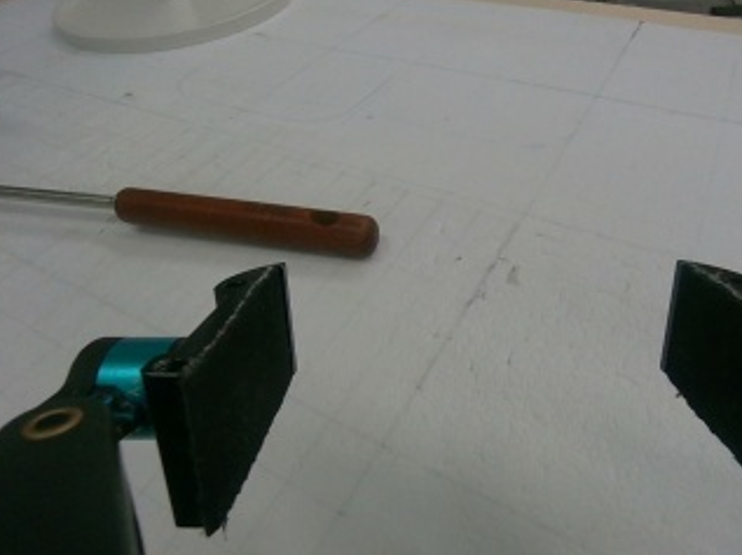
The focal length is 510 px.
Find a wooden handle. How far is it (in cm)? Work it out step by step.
Pixel: (282, 225)
Edges: (244, 241), (249, 201)
Span in the image = √((249 - 244)² + (241 - 201)²) = 40 px
Physical span ≈ 1.8 cm
Depth = focal length · physical span / span in the image = 510 · 1.8 / 40 = 22.9 cm
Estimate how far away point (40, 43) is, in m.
0.43
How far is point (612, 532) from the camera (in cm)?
14.3
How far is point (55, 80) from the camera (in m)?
0.37
